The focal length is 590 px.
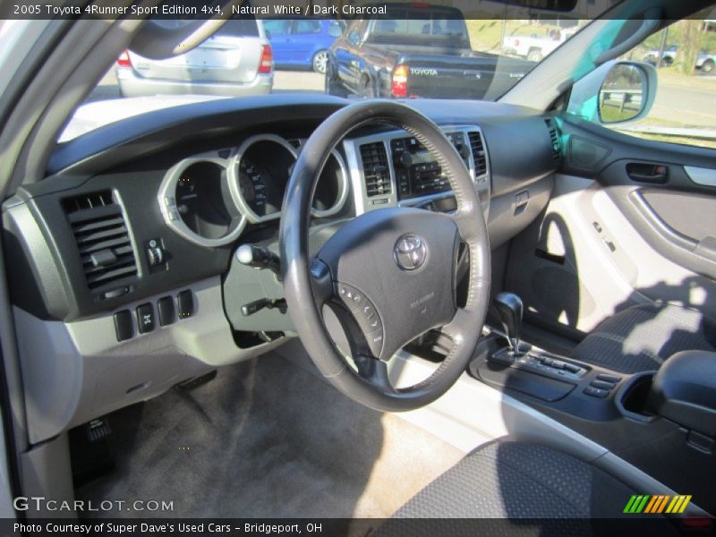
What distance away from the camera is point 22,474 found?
1.52m

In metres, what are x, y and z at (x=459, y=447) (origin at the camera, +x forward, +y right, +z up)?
(1.92, 0.33, -0.58)

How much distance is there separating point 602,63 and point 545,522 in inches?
82.5

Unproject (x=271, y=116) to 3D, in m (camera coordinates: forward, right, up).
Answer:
(1.61, -0.23, 0.41)

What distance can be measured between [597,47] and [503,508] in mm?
2026

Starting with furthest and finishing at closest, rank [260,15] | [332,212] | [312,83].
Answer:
[312,83], [260,15], [332,212]

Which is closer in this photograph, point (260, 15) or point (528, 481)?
point (528, 481)

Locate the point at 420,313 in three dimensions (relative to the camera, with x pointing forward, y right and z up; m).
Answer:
(1.38, 0.14, -0.10)

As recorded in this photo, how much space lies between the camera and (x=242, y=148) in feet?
5.23

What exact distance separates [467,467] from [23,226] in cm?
119

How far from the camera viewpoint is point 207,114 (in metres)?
1.49

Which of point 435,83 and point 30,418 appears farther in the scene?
point 435,83

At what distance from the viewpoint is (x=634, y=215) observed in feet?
8.94

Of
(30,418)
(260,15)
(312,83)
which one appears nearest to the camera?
(30,418)

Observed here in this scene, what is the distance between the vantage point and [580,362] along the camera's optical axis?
1950 mm

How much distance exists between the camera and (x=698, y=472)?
1.38 metres

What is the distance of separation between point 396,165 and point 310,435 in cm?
108

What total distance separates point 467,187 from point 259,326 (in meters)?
0.68

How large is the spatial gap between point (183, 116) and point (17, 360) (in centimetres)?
70

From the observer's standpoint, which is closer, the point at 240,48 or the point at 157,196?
the point at 157,196

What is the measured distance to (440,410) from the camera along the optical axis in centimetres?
190

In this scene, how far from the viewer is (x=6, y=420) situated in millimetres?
1425

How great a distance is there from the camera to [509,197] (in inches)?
104
